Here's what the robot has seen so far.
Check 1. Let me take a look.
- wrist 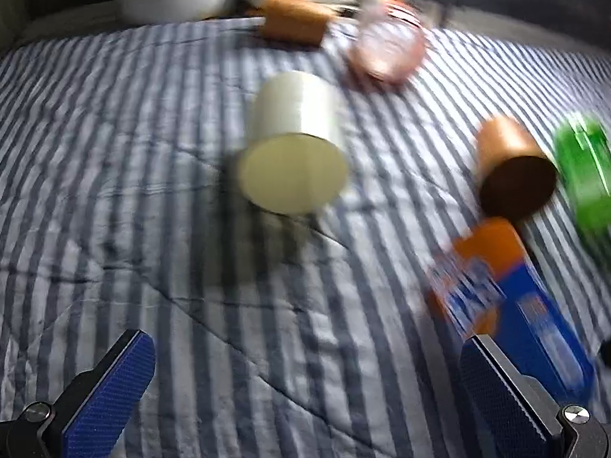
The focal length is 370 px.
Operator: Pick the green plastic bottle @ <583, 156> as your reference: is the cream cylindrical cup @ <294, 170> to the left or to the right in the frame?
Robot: Left.
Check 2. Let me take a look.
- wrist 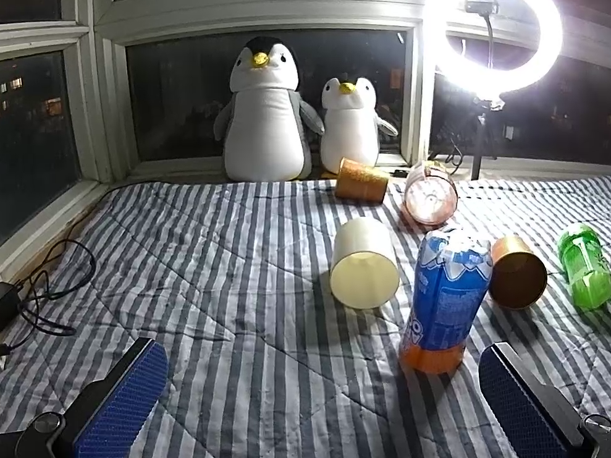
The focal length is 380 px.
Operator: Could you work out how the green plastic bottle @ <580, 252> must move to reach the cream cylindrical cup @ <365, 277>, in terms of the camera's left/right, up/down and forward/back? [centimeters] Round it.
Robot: Left by 29 centimeters, down by 2 centimeters, back by 1 centimeter.
